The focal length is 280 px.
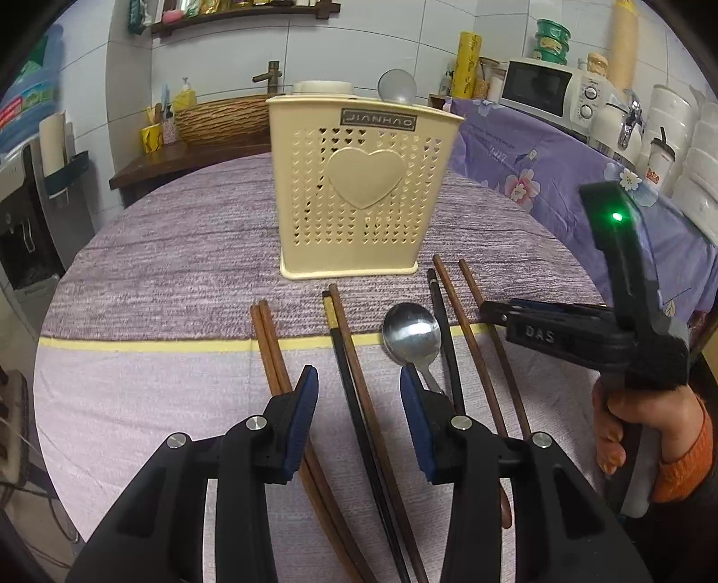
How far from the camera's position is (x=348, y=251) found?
0.24 meters

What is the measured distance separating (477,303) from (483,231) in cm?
16.3

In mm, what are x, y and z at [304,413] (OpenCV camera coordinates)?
(-21, 42, 96)

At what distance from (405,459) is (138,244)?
37.4 centimetres

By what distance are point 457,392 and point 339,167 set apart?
0.17 m

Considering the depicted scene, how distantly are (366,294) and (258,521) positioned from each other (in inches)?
8.09

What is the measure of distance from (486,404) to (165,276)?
0.31 metres

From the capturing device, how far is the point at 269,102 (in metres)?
0.13

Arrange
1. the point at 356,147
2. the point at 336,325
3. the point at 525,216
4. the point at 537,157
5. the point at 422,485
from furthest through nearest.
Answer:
1. the point at 537,157
2. the point at 525,216
3. the point at 336,325
4. the point at 356,147
5. the point at 422,485

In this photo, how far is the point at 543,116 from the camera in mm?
626

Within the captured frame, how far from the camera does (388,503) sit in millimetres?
122

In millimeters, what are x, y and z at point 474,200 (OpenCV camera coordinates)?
(205, -180, 440)

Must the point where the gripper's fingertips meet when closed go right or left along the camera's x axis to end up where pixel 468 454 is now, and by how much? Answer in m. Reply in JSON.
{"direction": "right", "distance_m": 0.029}

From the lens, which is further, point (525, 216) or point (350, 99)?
point (525, 216)

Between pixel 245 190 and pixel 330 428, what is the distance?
375mm

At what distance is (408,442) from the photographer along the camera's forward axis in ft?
0.49

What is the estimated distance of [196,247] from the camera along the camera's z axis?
0.878 ft

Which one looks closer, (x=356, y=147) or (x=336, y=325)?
(x=356, y=147)

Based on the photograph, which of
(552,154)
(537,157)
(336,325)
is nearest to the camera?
(336,325)

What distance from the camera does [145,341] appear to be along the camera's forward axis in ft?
0.57

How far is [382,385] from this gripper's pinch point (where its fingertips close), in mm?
55

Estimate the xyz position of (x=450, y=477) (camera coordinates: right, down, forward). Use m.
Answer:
(0.024, 0.047, 0.060)

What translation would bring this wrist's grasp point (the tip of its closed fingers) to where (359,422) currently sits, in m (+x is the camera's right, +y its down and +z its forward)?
(0.000, 0.038, 0.025)

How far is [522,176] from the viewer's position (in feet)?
2.24

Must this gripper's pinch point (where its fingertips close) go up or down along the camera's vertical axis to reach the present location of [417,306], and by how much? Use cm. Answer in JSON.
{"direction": "up", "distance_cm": 3.1}

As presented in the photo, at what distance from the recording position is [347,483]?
0.423 ft

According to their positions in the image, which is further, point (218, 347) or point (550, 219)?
point (550, 219)
